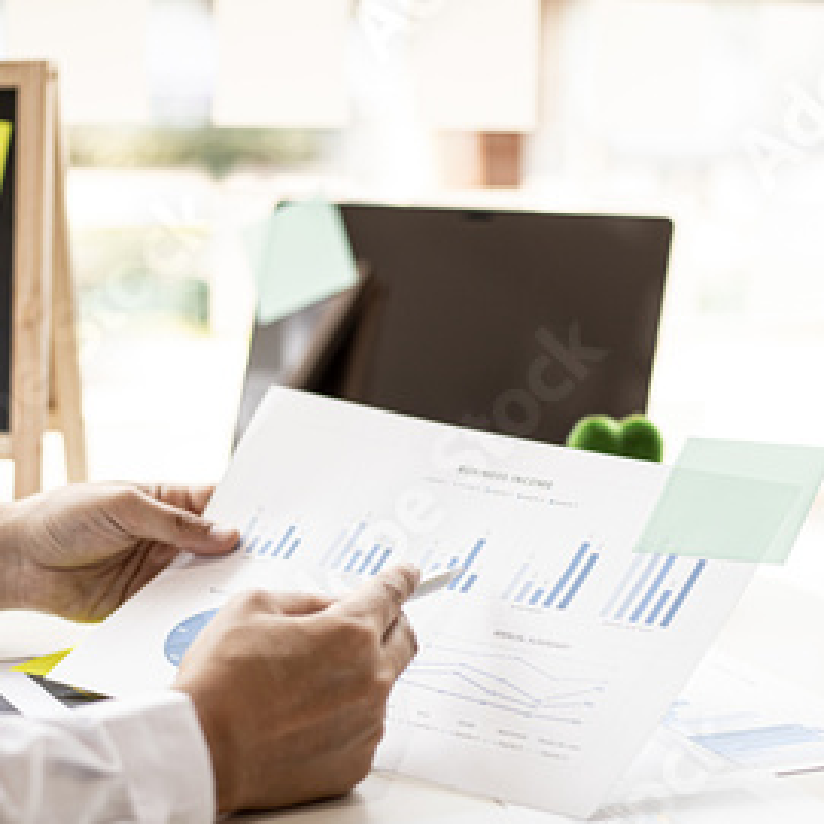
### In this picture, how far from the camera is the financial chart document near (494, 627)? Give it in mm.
987 mm

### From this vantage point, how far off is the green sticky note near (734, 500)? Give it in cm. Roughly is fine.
98 cm

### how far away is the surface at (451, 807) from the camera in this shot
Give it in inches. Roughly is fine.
36 in

